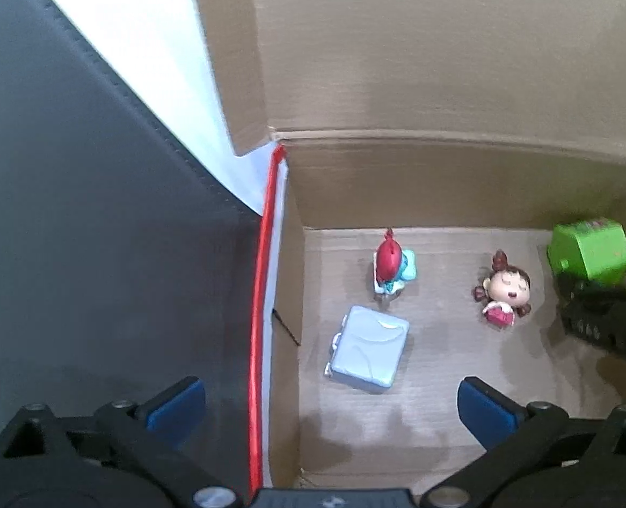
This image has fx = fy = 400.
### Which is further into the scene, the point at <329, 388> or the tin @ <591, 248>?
The point at <329, 388> is further.

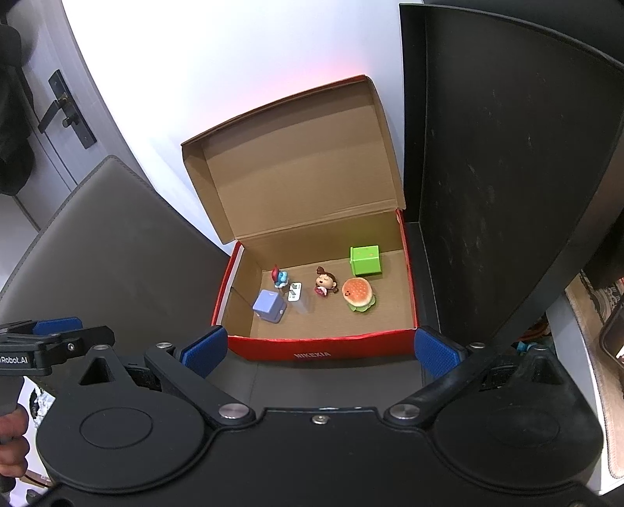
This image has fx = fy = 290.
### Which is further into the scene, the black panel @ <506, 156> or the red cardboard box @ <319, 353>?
The red cardboard box is further.

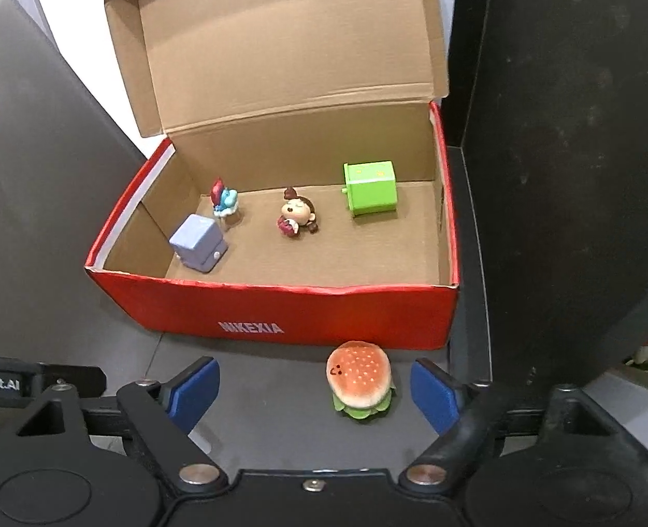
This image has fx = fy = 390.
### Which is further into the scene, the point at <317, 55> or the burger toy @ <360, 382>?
The point at <317, 55> is further.

